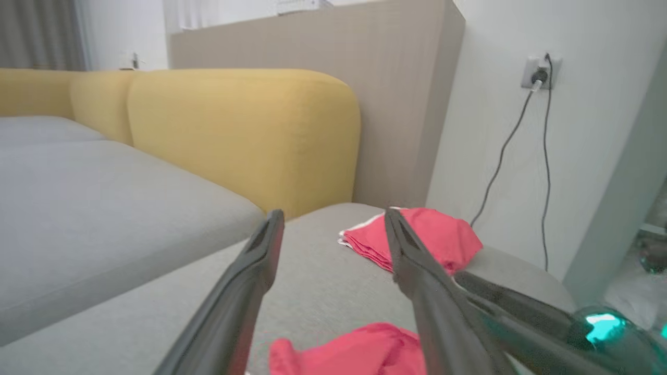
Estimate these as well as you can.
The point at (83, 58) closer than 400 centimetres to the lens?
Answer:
yes
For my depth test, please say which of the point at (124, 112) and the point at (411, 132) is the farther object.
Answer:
the point at (124, 112)
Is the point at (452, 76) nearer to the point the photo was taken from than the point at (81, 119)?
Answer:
yes
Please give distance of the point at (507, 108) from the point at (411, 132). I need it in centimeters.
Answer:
about 36.1 centimetres
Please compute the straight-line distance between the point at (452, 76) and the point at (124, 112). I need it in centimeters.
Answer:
about 149.2 centimetres
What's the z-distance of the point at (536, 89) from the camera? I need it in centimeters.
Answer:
about 75.6 centimetres
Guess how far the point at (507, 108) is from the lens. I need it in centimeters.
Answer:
about 81.7 centimetres
